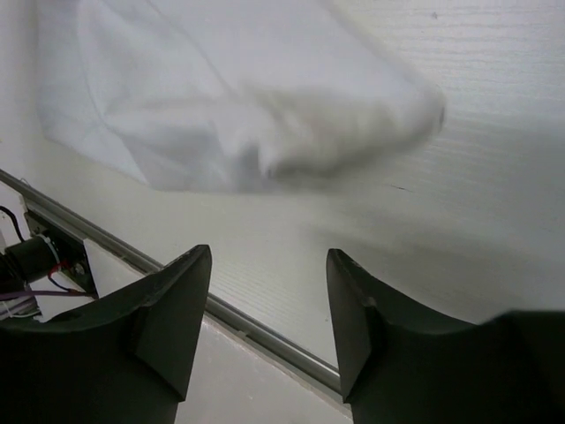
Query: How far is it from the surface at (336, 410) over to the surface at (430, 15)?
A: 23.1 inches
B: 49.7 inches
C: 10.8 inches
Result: C
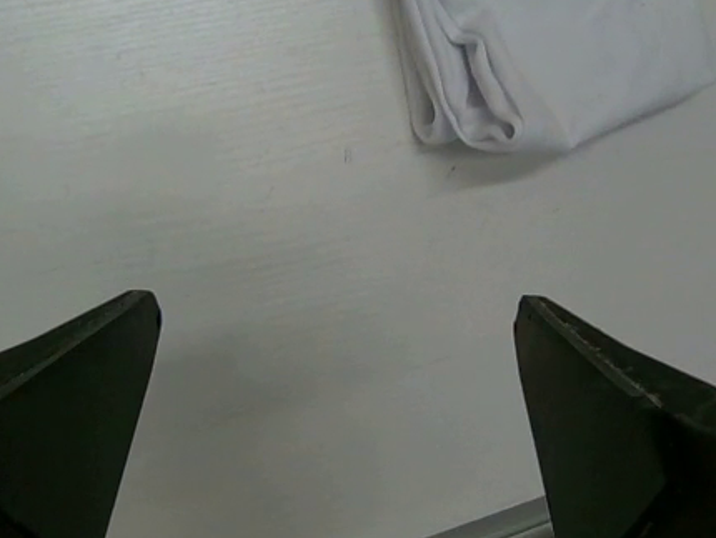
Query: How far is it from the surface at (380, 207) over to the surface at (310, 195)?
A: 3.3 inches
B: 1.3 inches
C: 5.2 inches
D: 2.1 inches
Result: B
